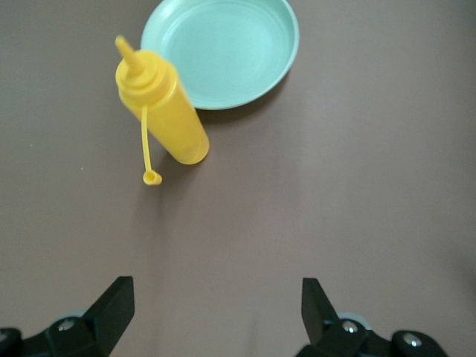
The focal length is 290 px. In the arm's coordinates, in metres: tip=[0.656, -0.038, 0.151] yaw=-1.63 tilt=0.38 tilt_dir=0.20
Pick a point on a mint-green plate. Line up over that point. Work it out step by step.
Mint-green plate: pixel (230, 48)
Where the gripper would land: (243, 269)
Gap right in the image ≈ -0.012 m
Gap up in the image ≈ 0.277 m
Image right, in the arm's axes = (cos(yaw), sin(yaw)) = (cos(-1.63), sin(-1.63)) = (-0.059, -0.998)
Image up, in the arm's axes = (-sin(yaw), cos(yaw)) = (0.998, -0.059)
Move = gap right × image right + gap up × image up = -0.012 × (-0.059, -0.998) + 0.277 × (0.998, -0.059) = (0.277, -0.004) m
New position = tip + move = (0.656, -0.038) + (0.277, -0.004) = (0.933, -0.042) m
Distance to move = √(0.277² + (-0.004)²) = 0.277 m
Lined up to begin with (within 0.02 m)? 0.277 ≥ 0.02, so no
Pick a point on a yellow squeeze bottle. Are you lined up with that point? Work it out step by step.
Yellow squeeze bottle: pixel (152, 93)
Where the gripper would land: (243, 269)
Gap right in the image ≈ -0.051 m
Gap up in the image ≈ 0.128 m
Image right, in the arm's axes = (cos(yaw), sin(yaw)) = (cos(-1.63), sin(-1.63)) = (-0.059, -0.998)
Image up, in the arm's axes = (-sin(yaw), cos(yaw)) = (0.998, -0.059)
Move = gap right × image right + gap up × image up = -0.051 × (-0.059, -0.998) + 0.128 × (0.998, -0.059) = (0.131, 0.043) m
New position = tip + move = (0.656, -0.038) + (0.131, 0.043) = (0.787, 0.005) m
Distance to move = √(0.131² + 0.043²) = 0.138 m
Lined up (within 0.02 m)? 0.138 ≥ 0.02, so no
